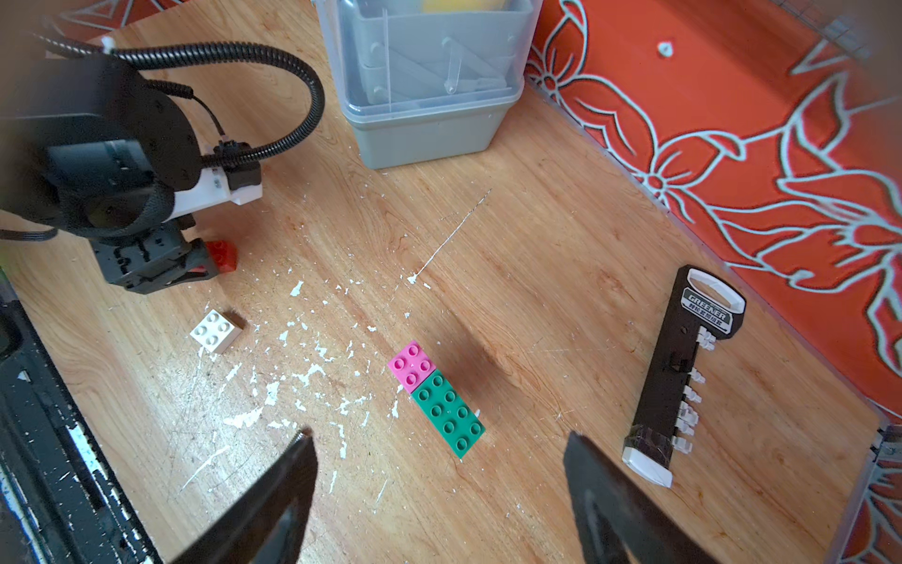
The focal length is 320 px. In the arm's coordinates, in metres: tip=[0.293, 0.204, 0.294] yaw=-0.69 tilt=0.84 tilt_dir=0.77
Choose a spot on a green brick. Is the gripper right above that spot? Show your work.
Green brick: pixel (437, 398)
Where the gripper would land: (413, 419)
Gap right in the image ~ 0.016 m
Gap up in the image ~ 0.020 m
Image right, in the arm's axes = (cos(yaw), sin(yaw)) = (cos(-0.69), sin(-0.69)) = (0.771, -0.637)
Image up, in the arm's axes = (-sin(yaw), cos(yaw)) = (0.637, 0.771)
Move = gap right * image right + gap up * image up = 0.016 * (0.771, -0.637) + 0.020 * (0.637, 0.771) = (0.025, 0.005) m
Target = tip + move = (0.293, 0.204) + (0.025, 0.005) = (0.318, 0.209) m
Distance to move = sqrt(0.025**2 + 0.005**2) = 0.025 m
Lined up (within 0.02 m)? 0.025 >= 0.02, so no
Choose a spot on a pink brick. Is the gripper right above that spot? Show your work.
Pink brick: pixel (411, 365)
Where the gripper would land: (413, 419)
Gap right in the image ~ -0.007 m
Gap up in the image ~ 0.045 m
Image right, in the arm's axes = (cos(yaw), sin(yaw)) = (cos(-0.69), sin(-0.69)) = (0.771, -0.637)
Image up, in the arm's axes = (-sin(yaw), cos(yaw)) = (0.637, 0.771)
Move = gap right * image right + gap up * image up = -0.007 * (0.771, -0.637) + 0.045 * (0.637, 0.771) = (0.023, 0.039) m
Target = tip + move = (0.293, 0.204) + (0.023, 0.039) = (0.316, 0.243) m
Distance to move = sqrt(0.023**2 + 0.039**2) = 0.045 m
Lined up (within 0.02 m)? 0.045 >= 0.02, so no
